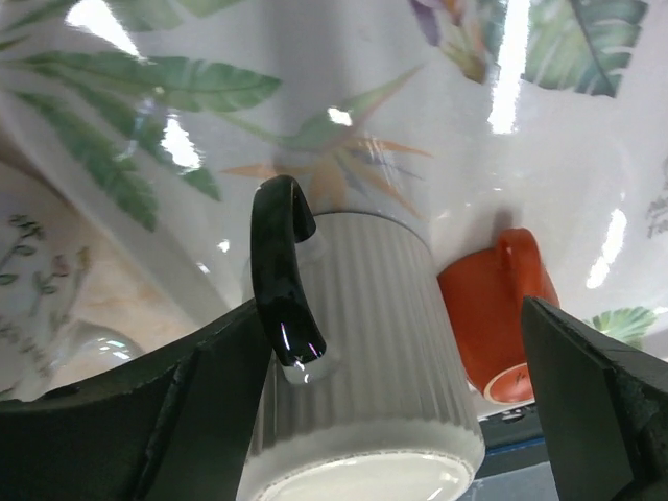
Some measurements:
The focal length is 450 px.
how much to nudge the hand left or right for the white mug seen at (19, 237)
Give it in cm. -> 11 centimetres left
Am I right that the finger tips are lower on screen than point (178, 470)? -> no
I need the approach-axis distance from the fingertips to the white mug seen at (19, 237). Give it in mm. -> around 6 millimetres
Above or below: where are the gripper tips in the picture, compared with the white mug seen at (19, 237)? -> below
